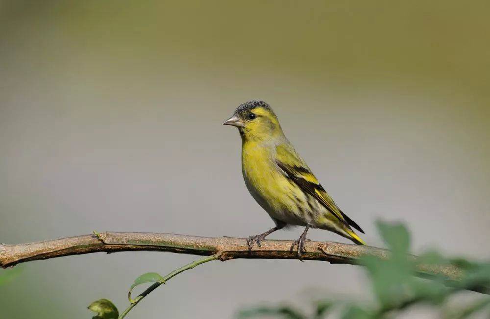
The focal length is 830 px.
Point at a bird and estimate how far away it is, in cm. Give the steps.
Location: (283, 180)
Endpoints: (236, 109), (361, 244)
Size in the image = √((361 − 236)² + (244 − 109)²) = 184 px
True size ≈ 11.0 cm
Depth = focal length × true size ÷ size in the image = 830 × 11.0 ÷ 184 = 49.6 cm
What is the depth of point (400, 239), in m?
0.231
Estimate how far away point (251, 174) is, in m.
0.490
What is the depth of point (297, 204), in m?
0.487
